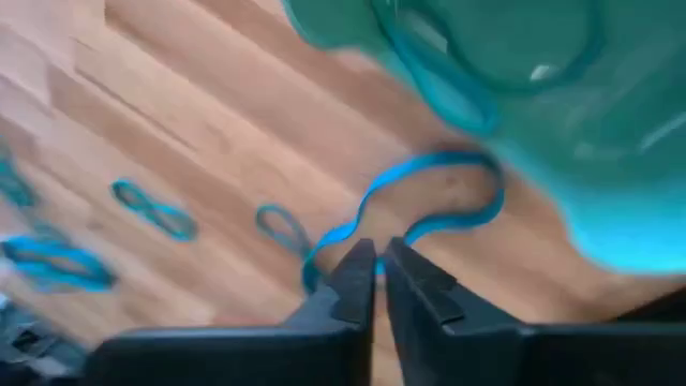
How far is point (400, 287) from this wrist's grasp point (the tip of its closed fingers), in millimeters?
30

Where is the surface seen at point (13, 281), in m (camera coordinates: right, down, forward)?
(-0.493, 0.129, 0.504)

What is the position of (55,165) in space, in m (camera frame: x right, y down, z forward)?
(-0.256, -0.024, 0.298)

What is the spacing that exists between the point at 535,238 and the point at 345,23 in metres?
0.143

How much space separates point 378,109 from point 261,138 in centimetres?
7.6

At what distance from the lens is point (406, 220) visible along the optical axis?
0.203m

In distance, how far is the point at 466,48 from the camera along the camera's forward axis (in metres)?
0.141

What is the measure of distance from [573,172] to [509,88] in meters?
0.048

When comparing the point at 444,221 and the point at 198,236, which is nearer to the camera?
the point at 444,221

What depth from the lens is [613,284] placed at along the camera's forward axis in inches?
7.09

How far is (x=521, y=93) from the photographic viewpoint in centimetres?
14.3

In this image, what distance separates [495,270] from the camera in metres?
0.201

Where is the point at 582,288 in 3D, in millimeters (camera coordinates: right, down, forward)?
(127, 52, 188)

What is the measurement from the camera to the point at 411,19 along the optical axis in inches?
5.57

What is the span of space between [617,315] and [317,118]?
0.644 feet

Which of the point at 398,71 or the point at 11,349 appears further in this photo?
the point at 11,349

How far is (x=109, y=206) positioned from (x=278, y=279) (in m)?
0.166

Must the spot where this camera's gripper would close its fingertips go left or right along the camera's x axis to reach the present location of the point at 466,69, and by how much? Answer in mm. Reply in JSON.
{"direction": "right", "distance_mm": 39}

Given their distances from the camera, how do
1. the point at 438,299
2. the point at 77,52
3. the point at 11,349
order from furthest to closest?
1. the point at 11,349
2. the point at 77,52
3. the point at 438,299

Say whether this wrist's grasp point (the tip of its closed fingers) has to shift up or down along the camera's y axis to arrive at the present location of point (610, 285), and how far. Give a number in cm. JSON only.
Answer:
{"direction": "down", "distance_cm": 3.0}

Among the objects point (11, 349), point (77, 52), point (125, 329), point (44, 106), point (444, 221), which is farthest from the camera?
point (11, 349)

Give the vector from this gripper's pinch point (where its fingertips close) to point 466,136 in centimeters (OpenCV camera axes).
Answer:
(4.4, -4.5, 5.4)

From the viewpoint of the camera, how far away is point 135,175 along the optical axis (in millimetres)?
267

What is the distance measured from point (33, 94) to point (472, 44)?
0.306 metres

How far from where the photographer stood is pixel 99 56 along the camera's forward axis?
21.3 centimetres

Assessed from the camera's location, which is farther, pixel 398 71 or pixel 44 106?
pixel 44 106

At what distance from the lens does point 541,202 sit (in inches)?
6.65
